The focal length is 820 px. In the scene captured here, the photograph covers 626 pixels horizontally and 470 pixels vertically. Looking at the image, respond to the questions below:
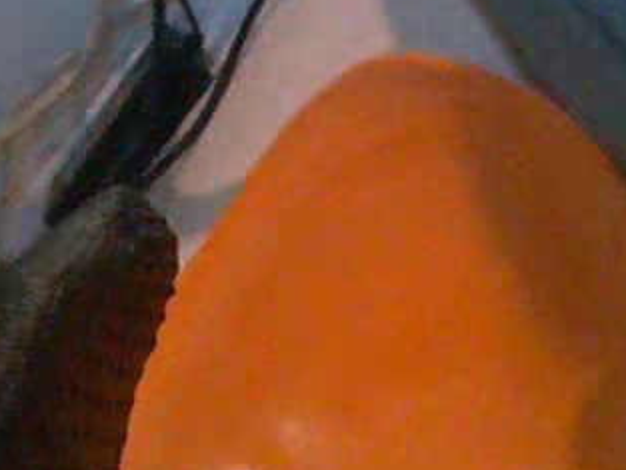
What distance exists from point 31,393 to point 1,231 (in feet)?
1.643

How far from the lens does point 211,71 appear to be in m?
0.424

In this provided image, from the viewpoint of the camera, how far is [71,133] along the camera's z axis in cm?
50.2

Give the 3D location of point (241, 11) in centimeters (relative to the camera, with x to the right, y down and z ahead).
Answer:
(-3.8, -12.0, 42.7)

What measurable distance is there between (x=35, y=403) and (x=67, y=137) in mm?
458

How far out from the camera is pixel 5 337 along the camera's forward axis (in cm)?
7.2

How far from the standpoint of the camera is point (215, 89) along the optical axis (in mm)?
404

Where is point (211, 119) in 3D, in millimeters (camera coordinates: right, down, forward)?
(-49, -57, 393)

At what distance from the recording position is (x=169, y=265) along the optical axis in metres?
0.103

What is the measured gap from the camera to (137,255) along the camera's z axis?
94mm

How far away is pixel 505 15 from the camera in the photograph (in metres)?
0.209

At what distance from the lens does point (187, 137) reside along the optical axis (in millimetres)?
407

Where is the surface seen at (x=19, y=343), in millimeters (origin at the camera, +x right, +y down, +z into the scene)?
(-25, 9, 72)

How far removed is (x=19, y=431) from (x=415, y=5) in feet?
0.764

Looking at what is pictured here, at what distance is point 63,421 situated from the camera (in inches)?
2.96
